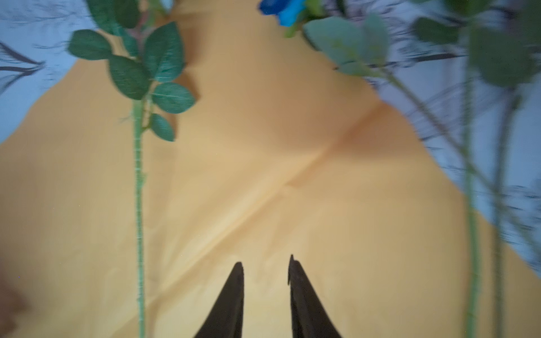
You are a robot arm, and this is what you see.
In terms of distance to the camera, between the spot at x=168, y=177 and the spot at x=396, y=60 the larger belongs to the spot at x=168, y=177.
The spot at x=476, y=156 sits 17.5 cm from the camera.
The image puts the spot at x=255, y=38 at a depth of 21.0 cm.
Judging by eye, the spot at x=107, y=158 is 23.6 cm from the camera.
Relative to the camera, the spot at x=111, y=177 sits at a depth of 23.4 cm.
